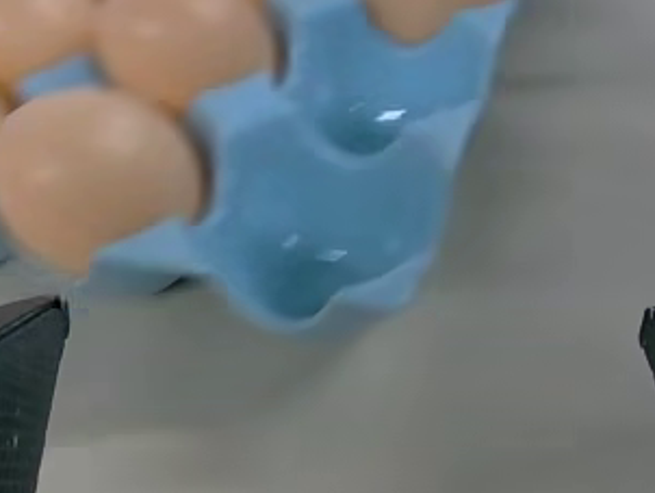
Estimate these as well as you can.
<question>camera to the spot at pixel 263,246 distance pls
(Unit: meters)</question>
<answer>0.18 m.</answer>
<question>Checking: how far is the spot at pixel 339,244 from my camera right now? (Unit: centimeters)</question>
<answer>18 cm.</answer>
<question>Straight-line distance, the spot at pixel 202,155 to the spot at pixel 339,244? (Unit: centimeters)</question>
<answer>3 cm.</answer>
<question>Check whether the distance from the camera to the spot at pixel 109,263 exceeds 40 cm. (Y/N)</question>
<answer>N.</answer>
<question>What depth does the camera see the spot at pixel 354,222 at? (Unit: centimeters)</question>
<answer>18 cm.</answer>
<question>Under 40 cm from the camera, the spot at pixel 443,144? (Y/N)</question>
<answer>Y.</answer>
